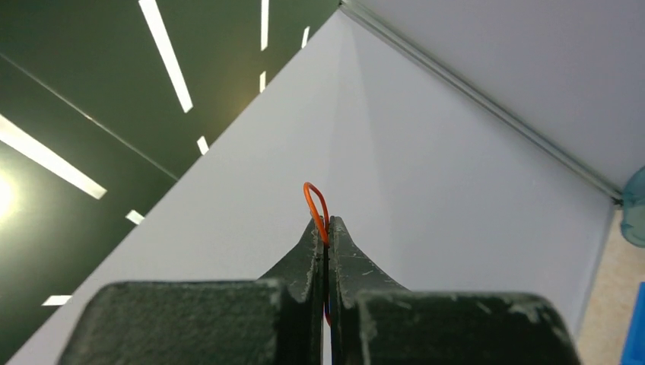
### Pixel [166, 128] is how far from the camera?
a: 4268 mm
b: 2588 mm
b

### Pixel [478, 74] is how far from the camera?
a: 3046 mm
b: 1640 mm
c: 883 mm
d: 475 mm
c

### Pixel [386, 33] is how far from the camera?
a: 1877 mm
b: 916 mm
b

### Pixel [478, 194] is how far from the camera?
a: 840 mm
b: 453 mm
a

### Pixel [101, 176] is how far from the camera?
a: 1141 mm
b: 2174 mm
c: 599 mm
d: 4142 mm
b

